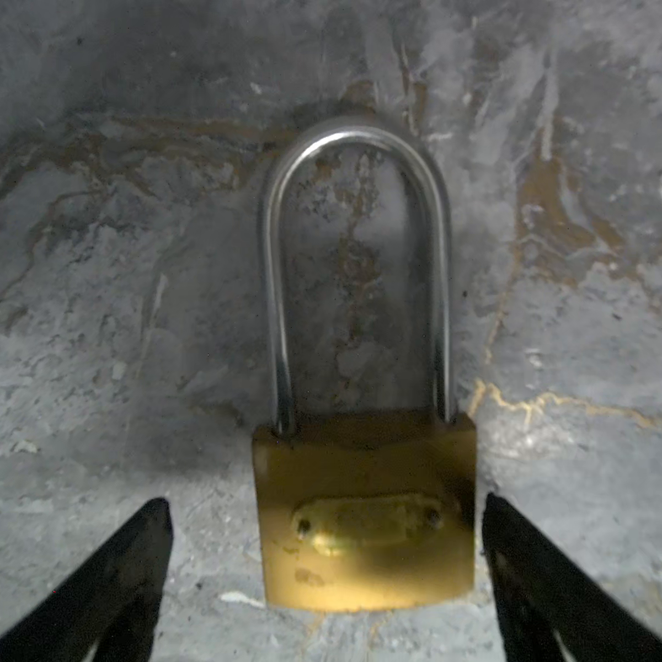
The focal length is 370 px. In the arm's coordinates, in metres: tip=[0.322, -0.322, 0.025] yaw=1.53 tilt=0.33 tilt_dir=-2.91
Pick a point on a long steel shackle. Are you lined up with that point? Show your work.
Long steel shackle: pixel (275, 287)
Where the gripper would land: (326, 523)
Error right in the image ≈ -0.014 m
Error up in the image ≈ 0.055 m
Image right, in the arm's axes = (cos(yaw), sin(yaw)) = (cos(1.53), sin(1.53)) = (0.041, 0.999)
Image up, in the arm's axes = (-sin(yaw), cos(yaw)) = (-0.999, 0.041)
Move = error right × image right + error up × image up = -0.014 × (0.041, 0.999) + 0.055 × (-0.999, 0.041) = (-0.056, -0.012) m
Goal = tip + move = (0.322, -0.322) + (-0.056, -0.012) = (0.266, -0.334) m
Length of the move = √((-0.056)² + (-0.012)²) = 0.057 m
Lined up (within 0.02 m)? 0.057 ≥ 0.02, so no
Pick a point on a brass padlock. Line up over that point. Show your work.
Brass padlock: pixel (364, 516)
Where the gripper would land: (326, 523)
Error right in the image ≈ 0.010 m
Error up in the image ≈ 0.003 m
Image right, in the arm's axes = (cos(yaw), sin(yaw)) = (cos(1.53), sin(1.53)) = (0.041, 0.999)
Image up, in the arm's axes = (-sin(yaw), cos(yaw)) = (-0.999, 0.041)
Move = error right × image right + error up × image up = 0.010 × (0.041, 0.999) + 0.003 × (-0.999, 0.041) = (-0.003, 0.010) m
Goal = tip + move = (0.322, -0.322) + (-0.003, 0.010) = (0.319, -0.312) m
Length of the move = √((-0.003)² + 0.010²) = 0.010 m
Lined up to begin with (within 0.02 m)? 0.010 < 0.02, so yes
